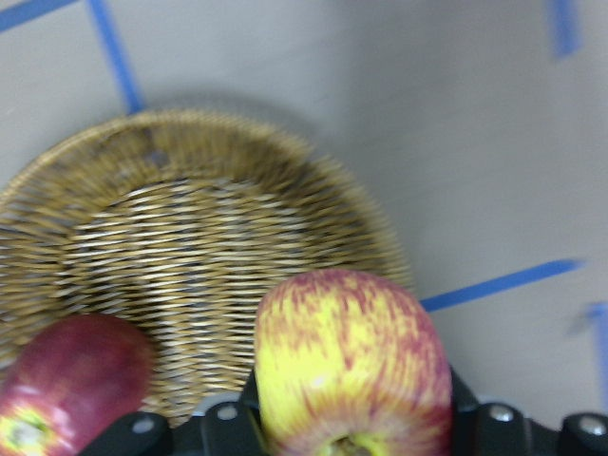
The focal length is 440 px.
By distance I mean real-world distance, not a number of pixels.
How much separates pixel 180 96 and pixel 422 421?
0.772 ft

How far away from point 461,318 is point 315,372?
8.40 inches

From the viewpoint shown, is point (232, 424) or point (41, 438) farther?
point (41, 438)

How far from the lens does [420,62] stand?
269 mm

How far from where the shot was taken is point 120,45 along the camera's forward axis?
0.269 meters

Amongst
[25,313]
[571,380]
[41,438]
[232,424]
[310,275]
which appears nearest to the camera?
[232,424]

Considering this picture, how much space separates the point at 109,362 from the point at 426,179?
216 mm

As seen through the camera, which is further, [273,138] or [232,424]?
[273,138]

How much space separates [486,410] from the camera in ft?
0.363

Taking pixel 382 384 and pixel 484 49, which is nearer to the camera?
pixel 382 384

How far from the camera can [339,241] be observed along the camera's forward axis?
264 millimetres

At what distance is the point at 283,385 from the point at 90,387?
158 mm

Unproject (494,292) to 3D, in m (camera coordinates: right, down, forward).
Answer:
(0.125, 0.044, 0.296)

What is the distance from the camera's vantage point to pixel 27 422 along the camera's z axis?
0.215 meters

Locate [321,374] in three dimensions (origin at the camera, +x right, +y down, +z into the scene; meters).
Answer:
(0.004, 0.039, 0.115)

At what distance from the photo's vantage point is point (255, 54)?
0.884 feet

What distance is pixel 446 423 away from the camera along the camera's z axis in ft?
0.364

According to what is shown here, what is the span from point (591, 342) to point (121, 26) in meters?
0.371

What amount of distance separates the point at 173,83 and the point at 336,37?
0.105m

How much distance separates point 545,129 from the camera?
27.6cm

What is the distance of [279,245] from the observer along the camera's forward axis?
27.1 centimetres

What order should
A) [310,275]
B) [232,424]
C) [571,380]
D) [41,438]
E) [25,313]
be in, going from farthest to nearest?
1. [571,380]
2. [25,313]
3. [41,438]
4. [310,275]
5. [232,424]

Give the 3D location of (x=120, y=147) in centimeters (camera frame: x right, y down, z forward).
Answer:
(-10.5, -4.4, 24.5)
